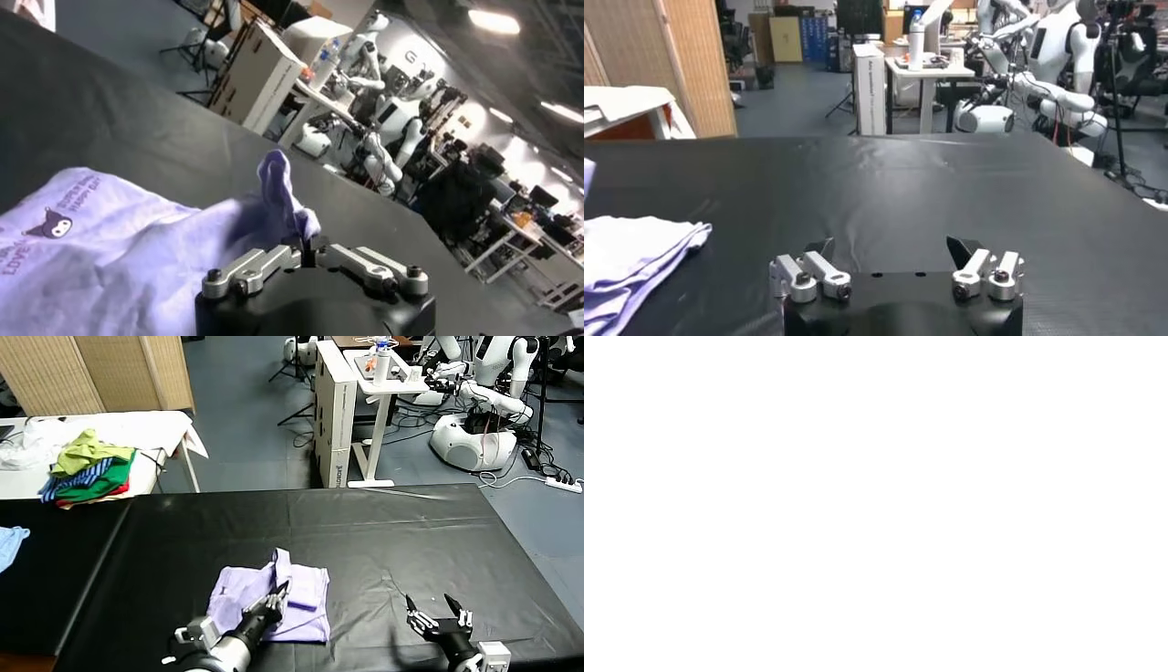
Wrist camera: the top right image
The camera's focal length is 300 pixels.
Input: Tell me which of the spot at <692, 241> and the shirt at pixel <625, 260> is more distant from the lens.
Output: spot at <692, 241>
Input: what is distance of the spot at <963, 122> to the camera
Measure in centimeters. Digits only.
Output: 280.0
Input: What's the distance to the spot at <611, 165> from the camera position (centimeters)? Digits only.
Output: 53.1
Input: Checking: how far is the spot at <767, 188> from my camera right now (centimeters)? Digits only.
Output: 45.8
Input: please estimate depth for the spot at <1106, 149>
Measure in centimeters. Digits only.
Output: 255.0
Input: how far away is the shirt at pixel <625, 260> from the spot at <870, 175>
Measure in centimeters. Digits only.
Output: 31.9
